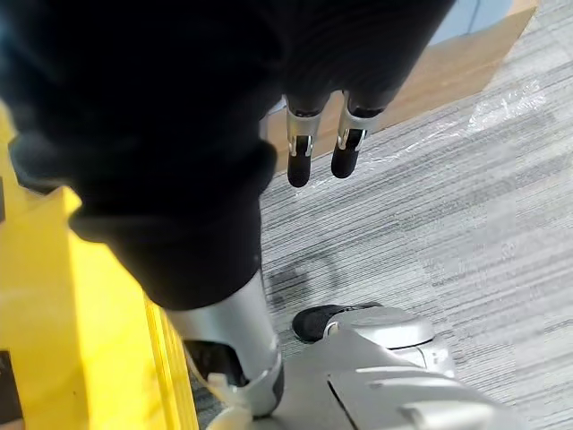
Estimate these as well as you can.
Between the point at x=286, y=367 and the point at x=253, y=253, the one more in the foreground is the point at x=253, y=253.
The depth at the cardboard box at x=448, y=63 is 0.514 m.
Relative to the camera, the point at x=134, y=267 sits at a depth of 0.062 m.
From the viewpoint of this photo, the point at x=565, y=300 is 0.521 m away.
The point at x=525, y=228 lies at roughly 0.552 m from the camera.
The estimated depth of the point at x=542, y=45 from the camera is 0.588 m.
